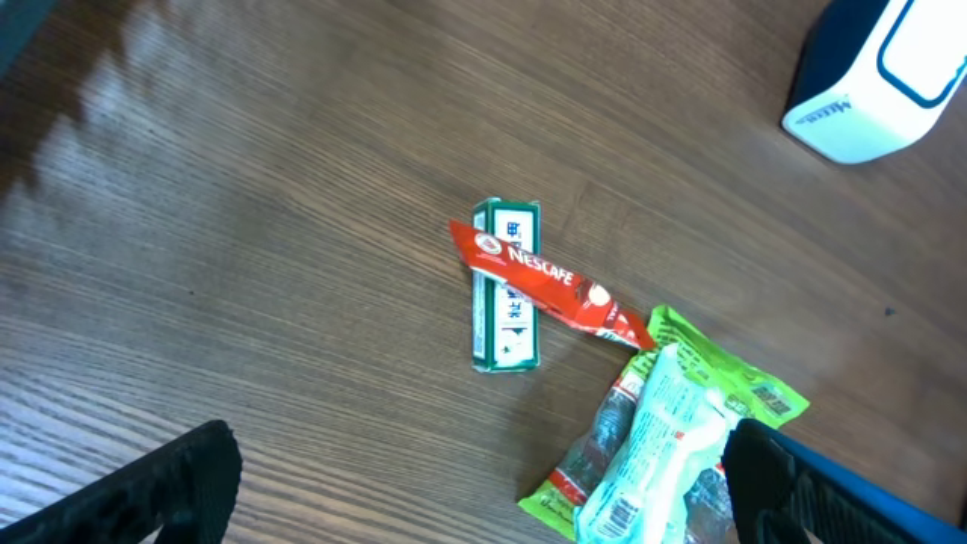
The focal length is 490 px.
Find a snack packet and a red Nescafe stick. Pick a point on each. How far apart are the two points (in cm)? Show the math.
Snack packet: at (664, 438), depth ~ 27.4 cm
Red Nescafe stick: at (546, 283), depth ~ 27.7 cm
Gap in the image plane ~ 10.9 cm
Depth gap = 27.7 - 27.4 = 0.3 cm
Straight-line distance = sqrt(gap in the image plane**2 + depth gap**2) = sqrt(10.9**2 + 0.3**2) = 10.9 cm
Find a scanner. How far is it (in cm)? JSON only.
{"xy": [875, 76], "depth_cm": 32.9}
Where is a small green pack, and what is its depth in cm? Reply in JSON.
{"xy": [506, 302], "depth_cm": 27.2}
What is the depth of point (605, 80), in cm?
33.4
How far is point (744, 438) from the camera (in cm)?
8.9
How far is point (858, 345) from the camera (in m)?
0.406
